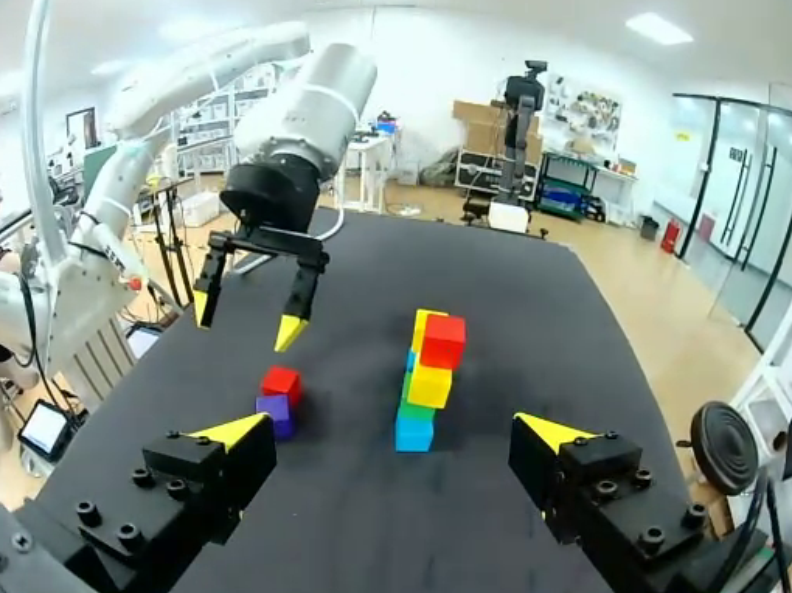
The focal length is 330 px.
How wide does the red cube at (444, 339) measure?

approximately 3.1 centimeters

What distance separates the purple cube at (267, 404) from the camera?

approximately 27.1 centimeters

